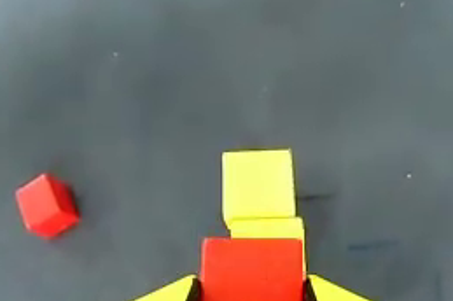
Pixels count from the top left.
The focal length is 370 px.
(1) open gripper how much for the yellow cube at (259, 189)? I need it in centimetres. Tell me briefly.
Solution: Around 3.0 cm across.
(2) What distance is there between the yellow cube at (259, 189) and the red cube at (46, 202)? I need it in centimetres. Tell me briefly.
Solution: Roughly 15.6 cm in a straight line.
(3) Farther one, the red cube at (46, 202) or the yellow cube at (259, 189)? Tell me briefly.
Solution: the red cube
